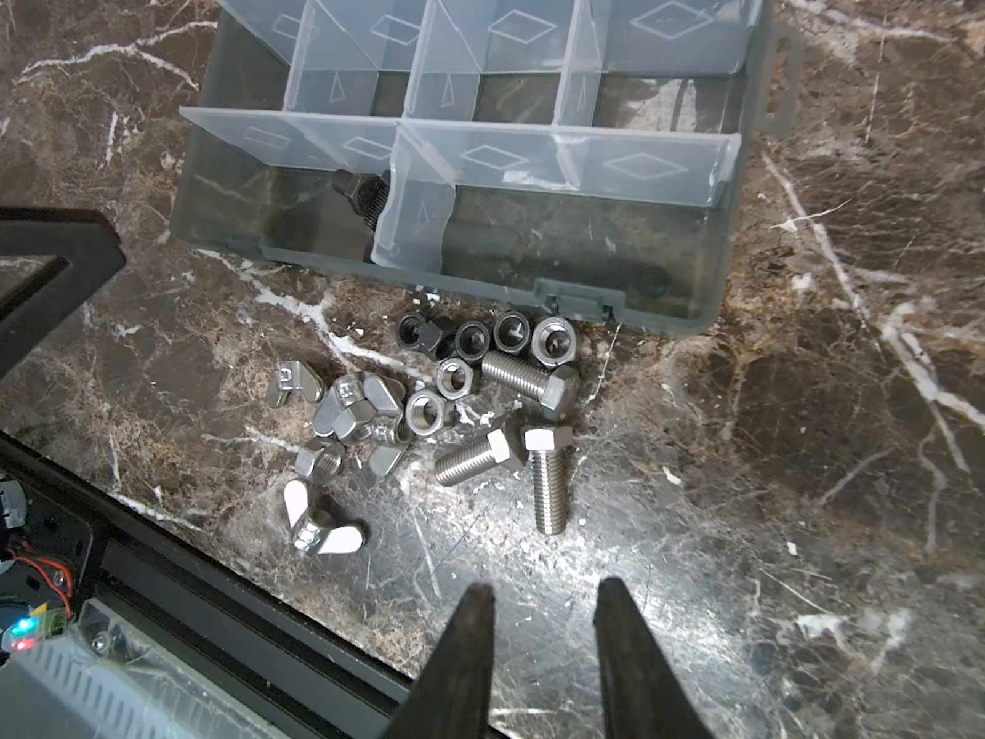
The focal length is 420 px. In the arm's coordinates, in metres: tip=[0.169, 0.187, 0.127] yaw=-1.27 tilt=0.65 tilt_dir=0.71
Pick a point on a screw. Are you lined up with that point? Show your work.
Screw: pixel (553, 388)
Where the gripper would land, going straight down: (610, 502)
Offset right in the picture ~ -0.023 m
Offset up in the picture ~ 0.052 m
Picture right, in the arm's axes = (cos(yaw), sin(yaw)) = (cos(-1.27), sin(-1.27)) = (0.296, -0.955)
Picture up, in the arm's axes = (-sin(yaw), cos(yaw)) = (0.955, 0.296)
Move = offset right * picture right + offset up * picture up = -0.023 * (0.296, -0.955) + 0.052 * (0.955, 0.296) = (0.043, 0.037) m
New position = tip + move = (0.169, 0.187) + (0.043, 0.037) = (0.212, 0.224) m
Distance to move = sqrt(0.043**2 + 0.037**2) = 0.057 m
Lined up (within 0.02 m)? 0.057 >= 0.02, so no
